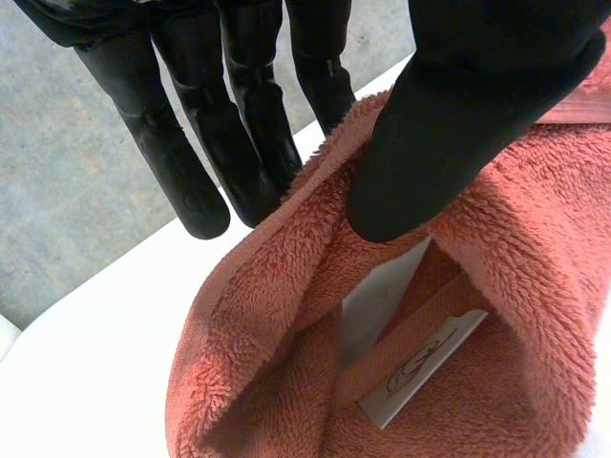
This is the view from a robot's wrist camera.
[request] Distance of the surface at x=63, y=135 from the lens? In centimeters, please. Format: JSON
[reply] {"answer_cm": 57.1}
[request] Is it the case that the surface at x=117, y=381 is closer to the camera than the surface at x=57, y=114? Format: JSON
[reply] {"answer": true}
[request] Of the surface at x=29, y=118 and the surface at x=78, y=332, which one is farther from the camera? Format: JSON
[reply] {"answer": "surface at x=29, y=118"}
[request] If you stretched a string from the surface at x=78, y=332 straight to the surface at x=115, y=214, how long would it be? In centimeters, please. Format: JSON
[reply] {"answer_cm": 24.3}
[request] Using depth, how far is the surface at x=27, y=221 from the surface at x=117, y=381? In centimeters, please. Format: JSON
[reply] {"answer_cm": 43.3}
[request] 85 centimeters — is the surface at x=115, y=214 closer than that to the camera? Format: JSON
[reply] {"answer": true}
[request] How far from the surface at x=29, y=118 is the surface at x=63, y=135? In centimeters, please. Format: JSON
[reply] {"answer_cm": 4.7}
